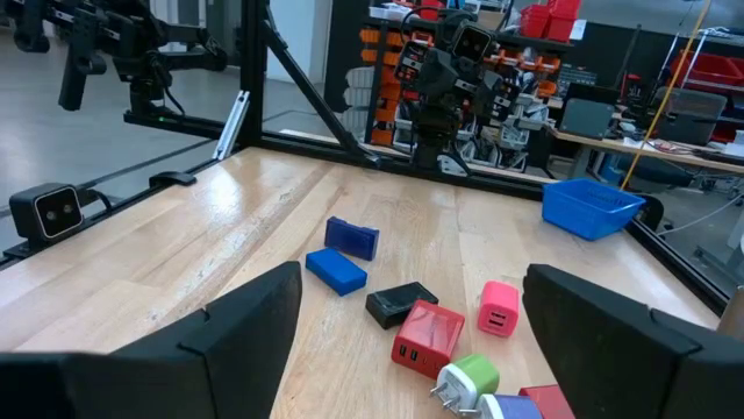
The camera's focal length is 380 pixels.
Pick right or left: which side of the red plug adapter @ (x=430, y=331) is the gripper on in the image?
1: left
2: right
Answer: 1
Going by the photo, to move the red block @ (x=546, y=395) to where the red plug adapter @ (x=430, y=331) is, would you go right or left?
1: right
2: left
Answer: 2
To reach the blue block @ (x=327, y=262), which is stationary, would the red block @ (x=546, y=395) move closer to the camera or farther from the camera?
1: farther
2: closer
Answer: 1
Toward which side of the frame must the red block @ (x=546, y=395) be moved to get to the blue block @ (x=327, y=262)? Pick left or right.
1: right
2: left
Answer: 2
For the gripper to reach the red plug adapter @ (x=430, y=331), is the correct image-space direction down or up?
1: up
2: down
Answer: 2
